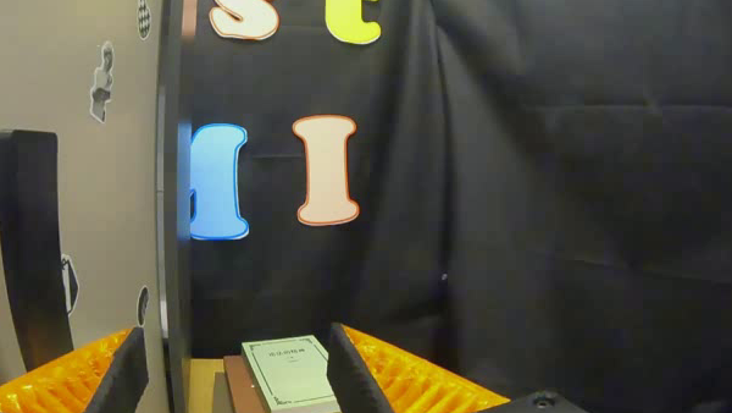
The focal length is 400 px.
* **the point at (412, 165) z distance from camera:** 104.2 centimeters.
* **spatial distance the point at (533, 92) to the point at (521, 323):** 59.4 centimeters.
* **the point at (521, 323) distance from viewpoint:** 85.2 centimeters.
